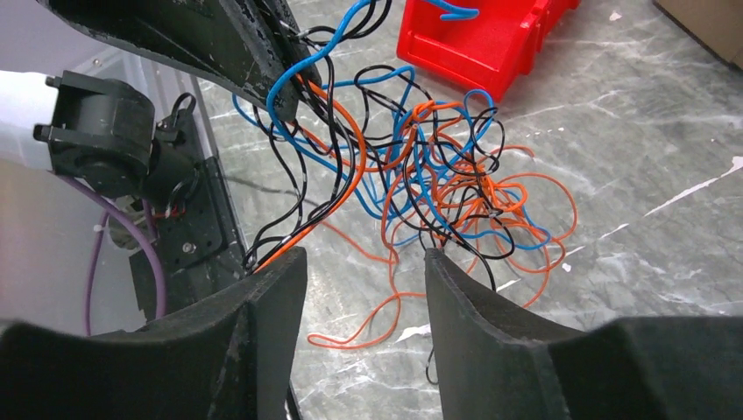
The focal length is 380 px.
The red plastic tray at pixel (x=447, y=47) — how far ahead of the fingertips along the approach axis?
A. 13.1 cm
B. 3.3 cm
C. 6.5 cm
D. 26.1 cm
D. 26.1 cm

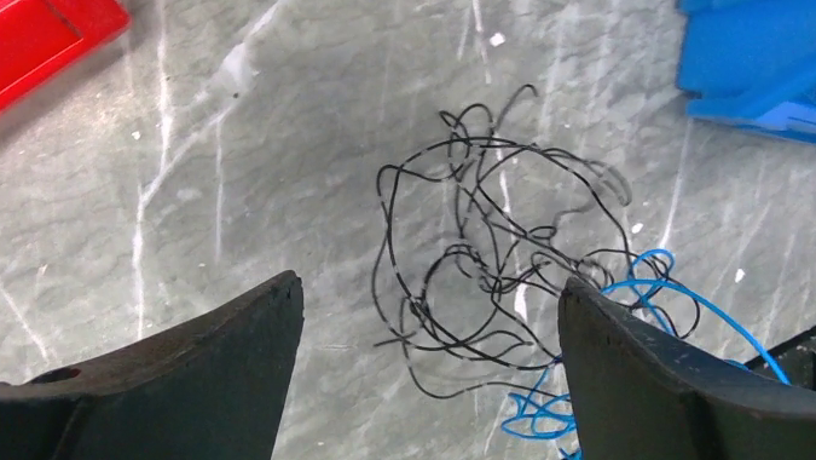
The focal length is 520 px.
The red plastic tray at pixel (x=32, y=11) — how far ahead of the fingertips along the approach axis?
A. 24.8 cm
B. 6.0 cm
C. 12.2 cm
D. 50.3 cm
B. 6.0 cm

